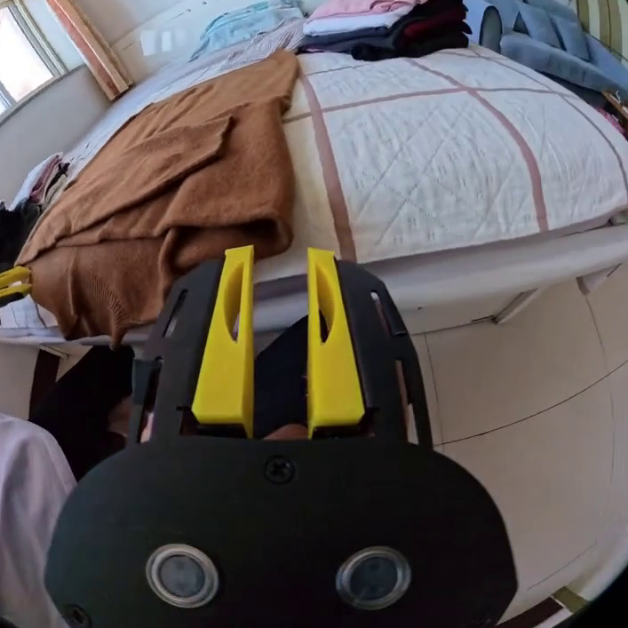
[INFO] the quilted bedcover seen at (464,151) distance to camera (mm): 154
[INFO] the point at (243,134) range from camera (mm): 191
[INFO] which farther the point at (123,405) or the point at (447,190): point at (123,405)
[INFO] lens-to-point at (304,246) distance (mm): 190
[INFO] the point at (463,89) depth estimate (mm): 177
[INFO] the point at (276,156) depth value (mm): 175
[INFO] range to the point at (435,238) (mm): 176
